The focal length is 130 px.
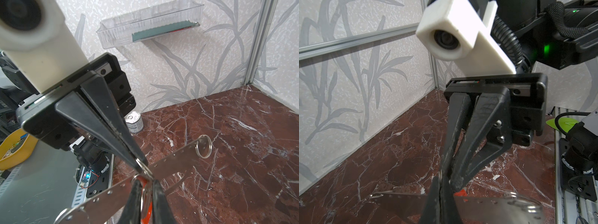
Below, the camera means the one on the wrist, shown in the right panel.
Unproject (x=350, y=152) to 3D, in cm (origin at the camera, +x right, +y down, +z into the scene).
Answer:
(-45.3, 17.4, 55.1)

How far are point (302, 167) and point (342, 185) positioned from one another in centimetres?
16.6

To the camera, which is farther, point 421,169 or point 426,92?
point 426,92

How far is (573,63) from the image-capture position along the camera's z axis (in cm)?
16.7

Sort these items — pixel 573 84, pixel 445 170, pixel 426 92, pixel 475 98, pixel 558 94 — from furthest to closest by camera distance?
pixel 426 92, pixel 558 94, pixel 573 84, pixel 475 98, pixel 445 170

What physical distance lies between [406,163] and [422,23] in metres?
0.49

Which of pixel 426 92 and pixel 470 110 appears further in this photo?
pixel 426 92

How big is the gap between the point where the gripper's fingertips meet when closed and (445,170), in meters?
0.01

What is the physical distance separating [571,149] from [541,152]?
9.0 centimetres

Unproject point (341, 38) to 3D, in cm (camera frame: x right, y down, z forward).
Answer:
(-40.2, -25.9, 44.6)

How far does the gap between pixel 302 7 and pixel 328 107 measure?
30.2 cm

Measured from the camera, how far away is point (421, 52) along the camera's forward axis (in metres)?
0.80

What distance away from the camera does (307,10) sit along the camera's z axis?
1.182ft

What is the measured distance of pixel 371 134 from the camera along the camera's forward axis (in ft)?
2.06

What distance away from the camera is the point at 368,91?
0.58 m

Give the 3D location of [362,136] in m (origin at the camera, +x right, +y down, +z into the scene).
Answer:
(-0.426, 0.112, 0.598)

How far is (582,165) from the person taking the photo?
0.39m

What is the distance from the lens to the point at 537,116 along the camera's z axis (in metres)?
0.12

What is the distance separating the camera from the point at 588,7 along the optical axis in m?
0.18

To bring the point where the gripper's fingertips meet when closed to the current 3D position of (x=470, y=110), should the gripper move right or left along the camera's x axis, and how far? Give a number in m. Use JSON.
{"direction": "right", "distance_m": 0.029}

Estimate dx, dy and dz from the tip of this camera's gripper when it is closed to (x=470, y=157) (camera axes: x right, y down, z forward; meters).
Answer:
(0.025, -0.015, 0.013)

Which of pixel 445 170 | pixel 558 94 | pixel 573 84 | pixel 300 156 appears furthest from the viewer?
pixel 558 94

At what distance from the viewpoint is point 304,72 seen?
384 mm

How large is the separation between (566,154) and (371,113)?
0.80 m

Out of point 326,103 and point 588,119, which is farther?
point 326,103

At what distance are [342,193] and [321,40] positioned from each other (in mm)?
496

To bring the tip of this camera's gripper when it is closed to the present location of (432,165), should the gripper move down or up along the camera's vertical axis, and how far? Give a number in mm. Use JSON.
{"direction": "down", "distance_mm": 136}
